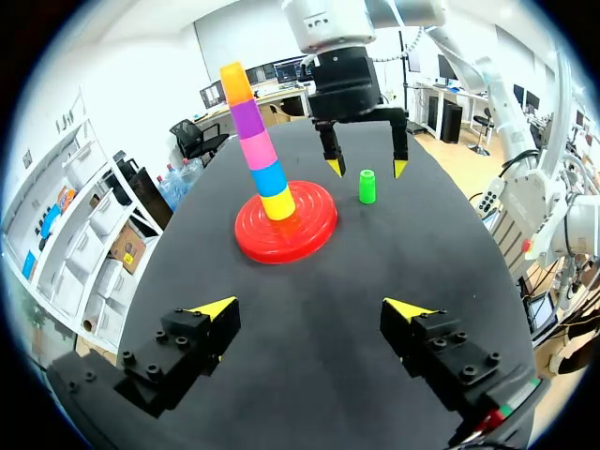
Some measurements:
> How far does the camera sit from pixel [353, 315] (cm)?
roughly 20.3 cm
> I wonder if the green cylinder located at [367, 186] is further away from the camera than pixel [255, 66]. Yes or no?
no
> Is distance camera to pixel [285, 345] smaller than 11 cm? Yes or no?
no
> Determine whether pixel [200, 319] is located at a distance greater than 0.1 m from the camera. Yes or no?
no
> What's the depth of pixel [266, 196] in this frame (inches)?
roughly 10.7 in
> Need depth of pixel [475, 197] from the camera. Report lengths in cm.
roughly 127.5 cm
